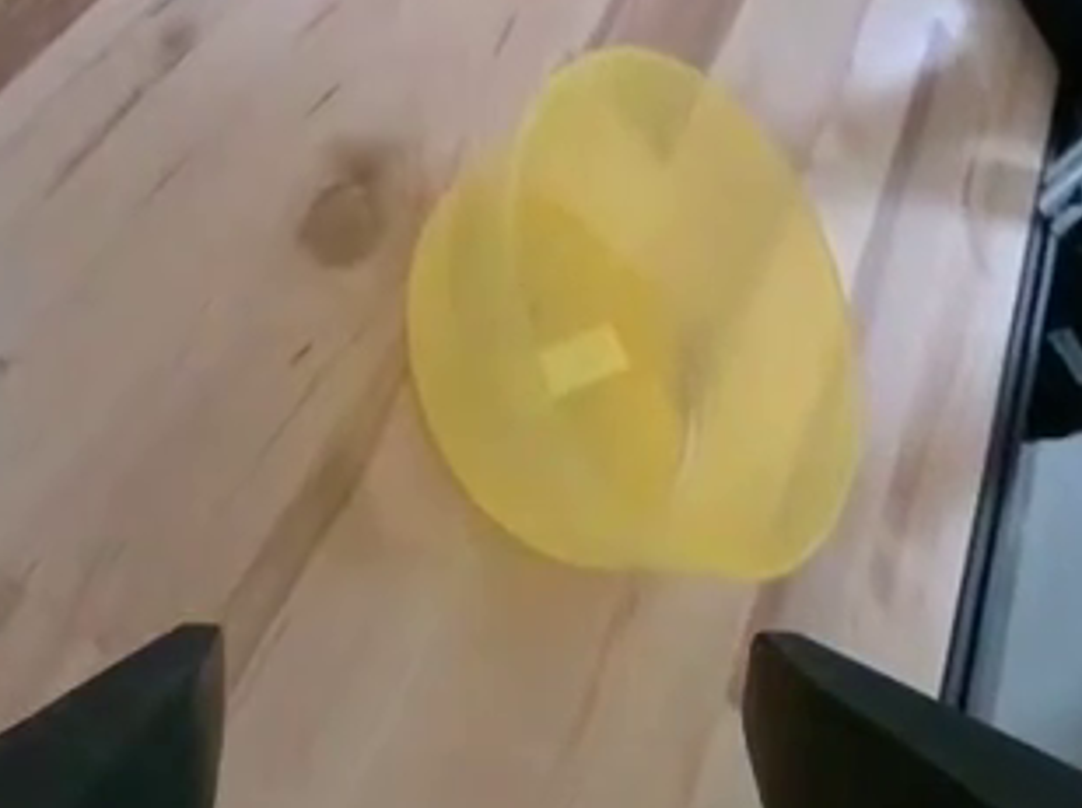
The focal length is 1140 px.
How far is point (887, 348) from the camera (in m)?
0.387
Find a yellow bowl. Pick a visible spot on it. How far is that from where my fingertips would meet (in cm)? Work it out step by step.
Where the fingertips would meet: pixel (508, 688), depth ≈ 11.0 cm
Yellow bowl: pixel (632, 337), depth ≈ 29.6 cm
Ahead = object depth - fingertip depth = 29.6 - 11.0 = 18.6 cm
Right of the fingertips ≈ 5.0 cm
Down from the fingertips ≈ -5.9 cm
Distance = √(ahead² + right² + down²) = √(18.6² + 5.0² + (-5.9)²) = 20.1 cm
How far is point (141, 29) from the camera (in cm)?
21.9
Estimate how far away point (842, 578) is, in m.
0.341
